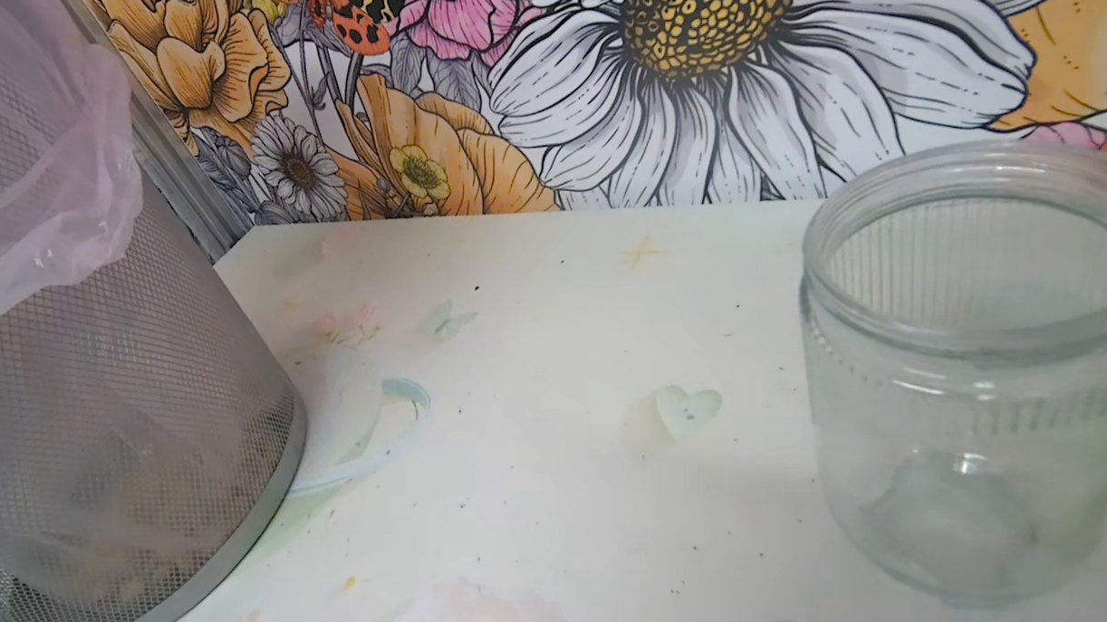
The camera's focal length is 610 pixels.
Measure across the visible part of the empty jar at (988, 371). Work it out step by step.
True size ≈ 14.6 cm
Edges: (972, 606), (1005, 143)
Size in the image = √((1005 - 972)² + (606 - 143)²) = 464 px
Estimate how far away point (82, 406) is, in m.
0.277
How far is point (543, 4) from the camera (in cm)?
40.7
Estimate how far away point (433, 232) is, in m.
0.560
